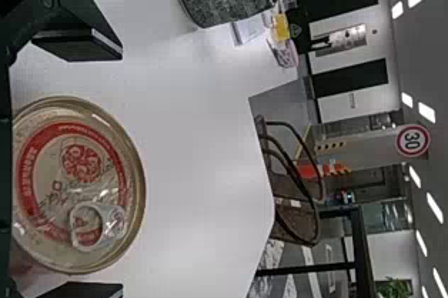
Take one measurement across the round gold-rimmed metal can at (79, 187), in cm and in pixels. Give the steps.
True span ≈ 7.4 cm
Endpoints: (79, 99), (79, 273)
Span in the image = 273 - 99 = 174 px
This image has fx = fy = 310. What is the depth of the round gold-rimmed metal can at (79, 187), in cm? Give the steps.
Distance from the camera = focal length · true span / span in the image = 310 · 7.4 / 174 = 13.2 cm
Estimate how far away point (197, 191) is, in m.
0.285
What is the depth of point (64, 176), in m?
0.125
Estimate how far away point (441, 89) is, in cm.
490.8
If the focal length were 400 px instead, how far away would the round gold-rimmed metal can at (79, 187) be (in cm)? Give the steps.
Distance from the camera = focal length · true span / span in the image = 400 · 7.4 / 174 = 17.0 cm
